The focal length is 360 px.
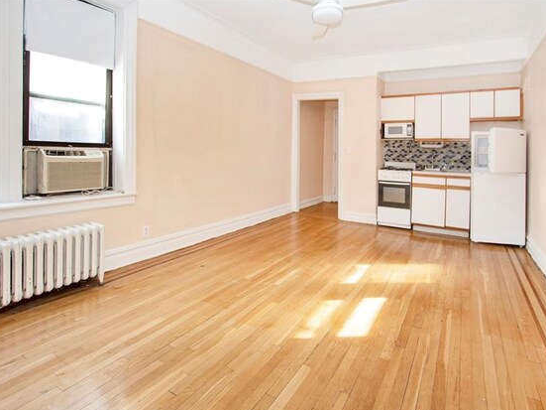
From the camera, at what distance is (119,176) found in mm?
3868

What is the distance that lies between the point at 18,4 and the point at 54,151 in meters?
1.18

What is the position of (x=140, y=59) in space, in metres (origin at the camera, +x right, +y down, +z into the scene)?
(-1.41, -1.55, 3.92)

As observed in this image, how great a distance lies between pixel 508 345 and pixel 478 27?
4.39m

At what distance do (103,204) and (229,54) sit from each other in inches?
112

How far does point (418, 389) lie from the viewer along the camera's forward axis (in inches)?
74.6

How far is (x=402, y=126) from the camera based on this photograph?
6.18 m

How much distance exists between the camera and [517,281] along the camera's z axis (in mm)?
3599

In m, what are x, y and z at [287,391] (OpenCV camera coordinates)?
(0.08, 0.97, 1.88)

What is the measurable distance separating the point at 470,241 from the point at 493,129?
63.2 inches

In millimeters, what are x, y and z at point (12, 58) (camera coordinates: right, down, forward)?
(-2062, -1161, 2929)

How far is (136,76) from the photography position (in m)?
3.87

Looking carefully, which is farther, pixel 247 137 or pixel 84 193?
pixel 247 137

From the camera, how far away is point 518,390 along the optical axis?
1.88 meters

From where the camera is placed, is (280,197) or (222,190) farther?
(280,197)

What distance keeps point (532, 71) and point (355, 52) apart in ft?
8.58

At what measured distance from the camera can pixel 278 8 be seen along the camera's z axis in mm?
4418

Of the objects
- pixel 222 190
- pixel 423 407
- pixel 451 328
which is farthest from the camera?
pixel 222 190

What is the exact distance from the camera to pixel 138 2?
3.85 m

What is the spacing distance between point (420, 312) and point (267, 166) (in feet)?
13.4

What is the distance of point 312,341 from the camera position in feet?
7.89

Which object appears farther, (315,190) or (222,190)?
(315,190)

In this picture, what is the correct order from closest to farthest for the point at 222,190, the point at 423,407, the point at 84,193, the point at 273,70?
the point at 423,407 < the point at 84,193 < the point at 222,190 < the point at 273,70
